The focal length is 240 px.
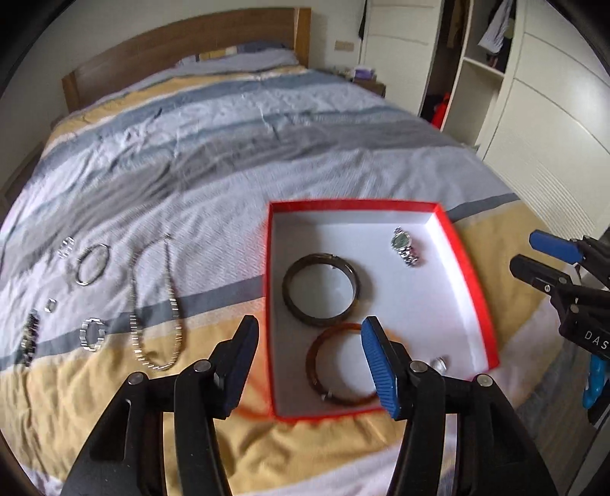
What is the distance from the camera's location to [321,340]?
19.1 centimetres

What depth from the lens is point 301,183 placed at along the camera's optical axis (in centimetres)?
32.2

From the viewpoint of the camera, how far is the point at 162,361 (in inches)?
6.63

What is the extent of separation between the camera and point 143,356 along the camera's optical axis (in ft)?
0.548

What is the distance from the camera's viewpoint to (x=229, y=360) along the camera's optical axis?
7.4 centimetres

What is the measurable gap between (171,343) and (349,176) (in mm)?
314

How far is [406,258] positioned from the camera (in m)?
0.247

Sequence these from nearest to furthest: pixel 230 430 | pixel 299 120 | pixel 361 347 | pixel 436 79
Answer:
1. pixel 230 430
2. pixel 361 347
3. pixel 299 120
4. pixel 436 79

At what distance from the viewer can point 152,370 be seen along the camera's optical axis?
0.161 metres

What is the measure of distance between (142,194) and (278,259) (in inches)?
10.83

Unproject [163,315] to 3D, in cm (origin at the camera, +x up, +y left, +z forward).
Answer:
(-6.5, 14.1, 19.7)

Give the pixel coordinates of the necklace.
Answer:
[156,306]

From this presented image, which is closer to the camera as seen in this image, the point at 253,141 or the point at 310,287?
the point at 310,287

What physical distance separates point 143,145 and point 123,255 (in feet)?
1.260

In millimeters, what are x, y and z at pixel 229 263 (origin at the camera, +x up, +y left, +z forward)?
(-16, 80, 241)

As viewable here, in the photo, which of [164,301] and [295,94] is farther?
[295,94]

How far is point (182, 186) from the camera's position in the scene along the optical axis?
0.328 metres

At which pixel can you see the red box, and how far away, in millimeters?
(473, 283), 197 millimeters

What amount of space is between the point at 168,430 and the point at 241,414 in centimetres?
7.1
